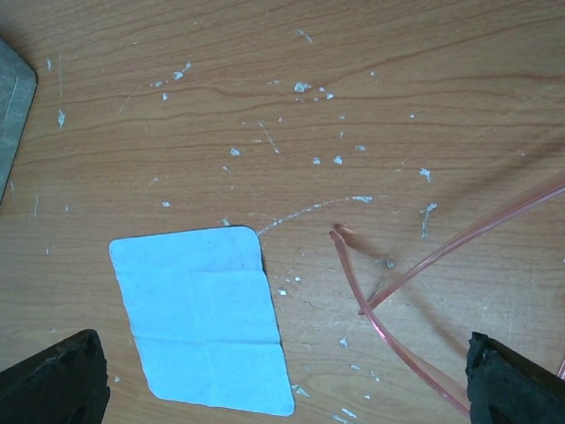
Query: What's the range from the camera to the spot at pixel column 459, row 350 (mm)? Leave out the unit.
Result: 210
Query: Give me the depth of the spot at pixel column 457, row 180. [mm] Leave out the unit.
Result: 190
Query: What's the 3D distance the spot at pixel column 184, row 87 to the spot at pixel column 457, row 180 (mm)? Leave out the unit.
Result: 165
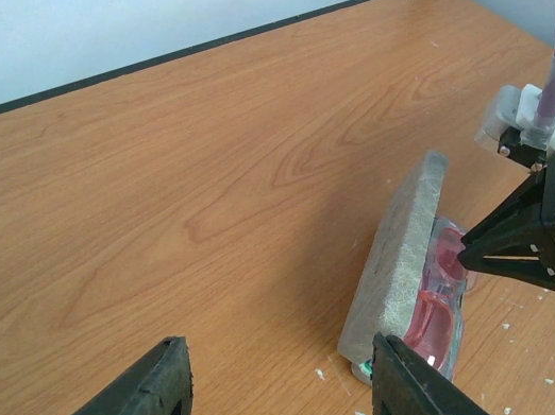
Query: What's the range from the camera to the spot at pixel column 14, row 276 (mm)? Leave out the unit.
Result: 277
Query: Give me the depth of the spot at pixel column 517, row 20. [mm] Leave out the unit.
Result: 731
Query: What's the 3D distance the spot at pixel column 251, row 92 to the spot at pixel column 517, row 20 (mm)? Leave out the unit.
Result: 571
